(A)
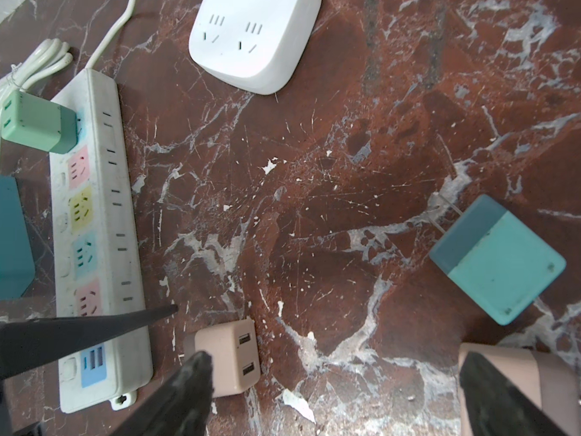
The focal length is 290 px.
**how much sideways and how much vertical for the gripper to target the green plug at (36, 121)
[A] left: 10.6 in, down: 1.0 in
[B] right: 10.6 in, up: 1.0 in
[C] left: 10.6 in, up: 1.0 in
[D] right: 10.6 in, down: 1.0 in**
[C] left: 10.6 in, up: 1.0 in

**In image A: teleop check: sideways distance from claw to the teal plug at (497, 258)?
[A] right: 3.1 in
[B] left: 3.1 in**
[A] right: 3.1 in

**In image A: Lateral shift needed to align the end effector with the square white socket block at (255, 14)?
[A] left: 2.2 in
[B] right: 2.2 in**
[A] left: 2.2 in

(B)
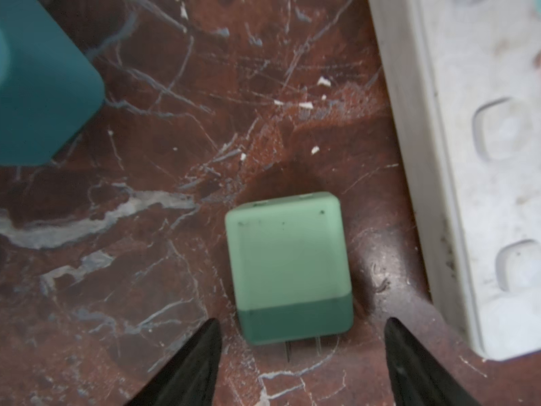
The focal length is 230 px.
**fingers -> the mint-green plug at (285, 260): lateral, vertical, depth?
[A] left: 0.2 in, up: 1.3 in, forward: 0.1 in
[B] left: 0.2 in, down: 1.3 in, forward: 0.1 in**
[A] left: 0.2 in, up: 1.3 in, forward: 0.1 in

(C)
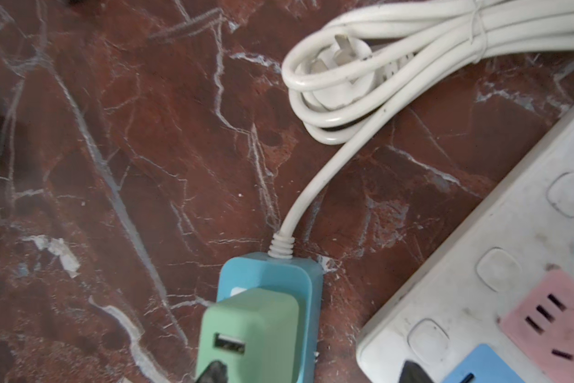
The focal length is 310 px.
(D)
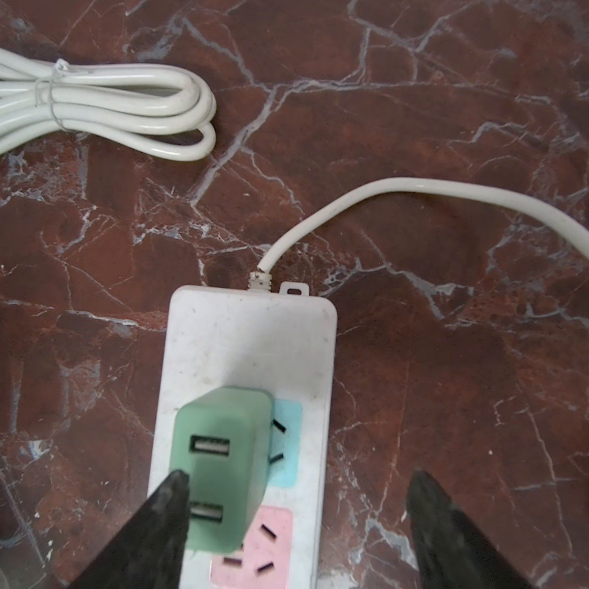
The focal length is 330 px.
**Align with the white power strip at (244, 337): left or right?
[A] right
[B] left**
[B] left

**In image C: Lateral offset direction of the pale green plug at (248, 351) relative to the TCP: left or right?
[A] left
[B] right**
[A] left

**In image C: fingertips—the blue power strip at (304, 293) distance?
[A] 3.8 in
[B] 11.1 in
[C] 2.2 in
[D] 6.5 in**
[C] 2.2 in

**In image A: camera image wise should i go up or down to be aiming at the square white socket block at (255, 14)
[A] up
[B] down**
[A] up

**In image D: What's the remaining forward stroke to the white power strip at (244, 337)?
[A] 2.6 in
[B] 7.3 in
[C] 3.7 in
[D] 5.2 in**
[A] 2.6 in

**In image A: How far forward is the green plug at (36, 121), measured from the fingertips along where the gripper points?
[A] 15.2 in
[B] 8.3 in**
[B] 8.3 in

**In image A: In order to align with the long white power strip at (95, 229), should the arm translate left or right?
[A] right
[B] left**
[B] left

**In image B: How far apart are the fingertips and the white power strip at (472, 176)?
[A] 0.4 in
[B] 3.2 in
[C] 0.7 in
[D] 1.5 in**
[B] 3.2 in

